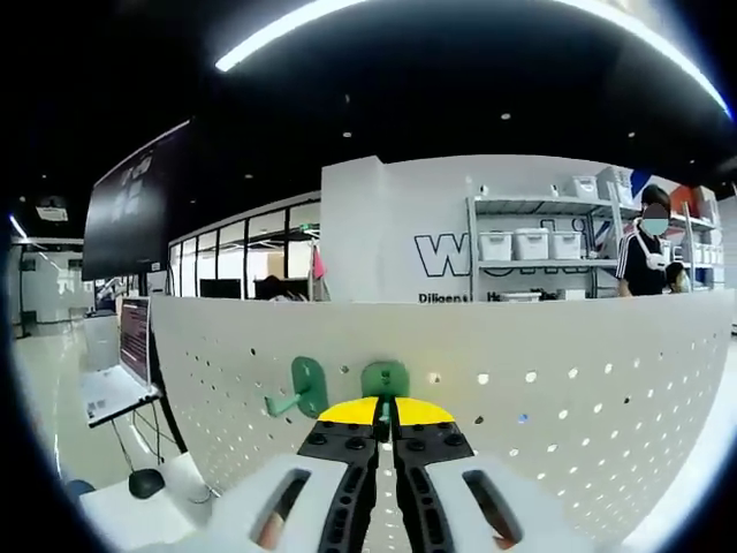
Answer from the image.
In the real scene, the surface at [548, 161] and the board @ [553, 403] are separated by 10.1ft, point to point.
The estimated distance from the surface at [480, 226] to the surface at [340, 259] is 5.1ft.
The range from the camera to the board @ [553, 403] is 0.3ft.
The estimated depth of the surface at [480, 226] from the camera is 7.6ft.
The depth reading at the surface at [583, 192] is 5.1ft.
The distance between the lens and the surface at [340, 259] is 8.8ft.
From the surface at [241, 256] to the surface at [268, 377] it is 14.1ft.
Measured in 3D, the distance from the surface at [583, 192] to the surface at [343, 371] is 8.2ft.
